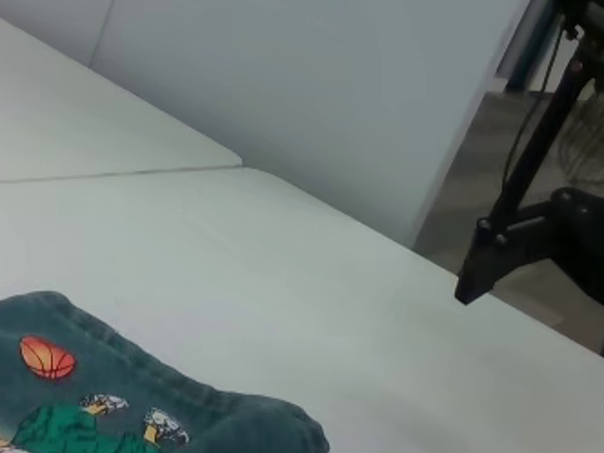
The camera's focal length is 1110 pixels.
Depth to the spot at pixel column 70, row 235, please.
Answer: Approximately 0.670 m.
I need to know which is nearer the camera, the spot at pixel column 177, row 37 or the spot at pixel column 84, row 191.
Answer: The spot at pixel column 84, row 191.
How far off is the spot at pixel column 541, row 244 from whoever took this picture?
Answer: Approximately 0.542 m.
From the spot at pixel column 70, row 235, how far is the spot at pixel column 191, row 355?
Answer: Approximately 0.133 m.
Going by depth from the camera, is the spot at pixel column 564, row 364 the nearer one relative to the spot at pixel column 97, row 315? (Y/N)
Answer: N.
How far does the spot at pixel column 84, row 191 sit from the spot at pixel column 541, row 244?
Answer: Approximately 0.338 m.
